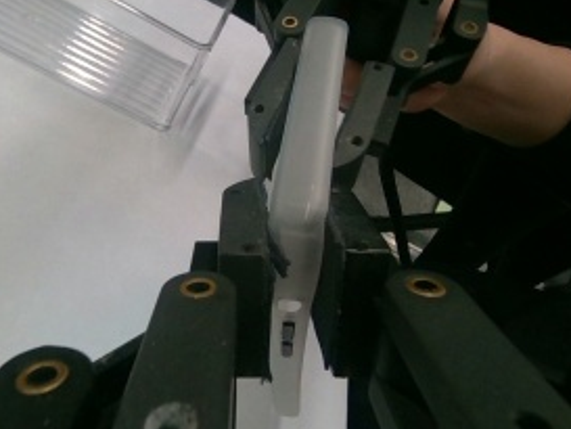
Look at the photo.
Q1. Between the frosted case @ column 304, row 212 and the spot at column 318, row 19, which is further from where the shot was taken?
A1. The spot at column 318, row 19

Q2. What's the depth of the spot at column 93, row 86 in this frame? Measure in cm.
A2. 30.2 cm

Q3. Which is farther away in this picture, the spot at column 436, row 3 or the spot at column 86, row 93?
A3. The spot at column 86, row 93

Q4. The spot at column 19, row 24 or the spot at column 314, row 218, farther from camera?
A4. The spot at column 19, row 24

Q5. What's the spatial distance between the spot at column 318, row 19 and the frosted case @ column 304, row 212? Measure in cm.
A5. 5.2 cm

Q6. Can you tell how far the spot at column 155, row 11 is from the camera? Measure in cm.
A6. 40.2 cm

